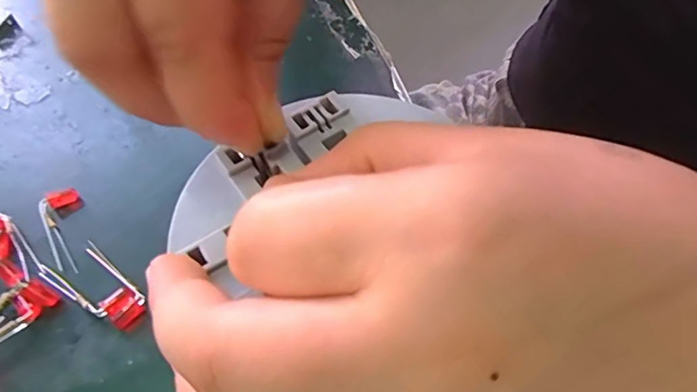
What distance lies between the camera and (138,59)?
0.378ft

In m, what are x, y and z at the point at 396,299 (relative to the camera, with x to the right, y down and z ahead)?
(0.008, 0.017, 0.081)

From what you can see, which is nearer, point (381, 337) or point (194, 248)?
point (381, 337)

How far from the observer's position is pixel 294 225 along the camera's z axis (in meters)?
0.088

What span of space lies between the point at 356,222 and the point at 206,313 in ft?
0.111

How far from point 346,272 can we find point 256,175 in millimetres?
73

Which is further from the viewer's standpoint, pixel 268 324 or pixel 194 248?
pixel 194 248

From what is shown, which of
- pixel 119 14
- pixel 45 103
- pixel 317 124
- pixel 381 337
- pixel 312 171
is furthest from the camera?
pixel 45 103

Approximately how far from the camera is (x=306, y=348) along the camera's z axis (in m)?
0.082

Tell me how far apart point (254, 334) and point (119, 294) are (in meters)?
0.079

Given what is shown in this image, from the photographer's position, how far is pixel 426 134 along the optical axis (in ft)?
0.413

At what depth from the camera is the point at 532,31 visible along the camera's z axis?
368 mm

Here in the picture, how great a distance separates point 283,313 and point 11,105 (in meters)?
0.170

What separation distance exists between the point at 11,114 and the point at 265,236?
0.160 m

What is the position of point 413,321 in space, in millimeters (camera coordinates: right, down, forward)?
(11, 20, 80)

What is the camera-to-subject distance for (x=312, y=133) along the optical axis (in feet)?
0.514

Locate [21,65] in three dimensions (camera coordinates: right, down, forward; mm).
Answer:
(-135, -54, 205)

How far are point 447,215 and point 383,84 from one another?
0.126 m

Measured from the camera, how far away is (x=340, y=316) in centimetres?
8.3

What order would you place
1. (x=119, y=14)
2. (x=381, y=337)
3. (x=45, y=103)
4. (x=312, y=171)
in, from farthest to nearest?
(x=45, y=103) > (x=312, y=171) > (x=119, y=14) > (x=381, y=337)

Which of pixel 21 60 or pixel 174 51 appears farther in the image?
pixel 21 60

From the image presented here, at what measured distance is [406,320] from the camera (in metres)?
0.080

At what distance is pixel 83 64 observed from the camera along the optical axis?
113mm
